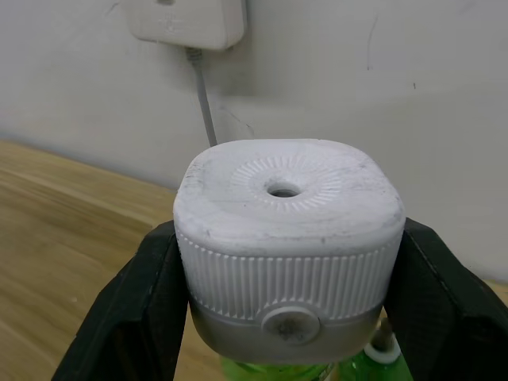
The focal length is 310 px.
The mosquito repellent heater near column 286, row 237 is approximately 5.0 centimetres in width.
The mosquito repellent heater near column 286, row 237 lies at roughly 6.2 centimetres from the camera.
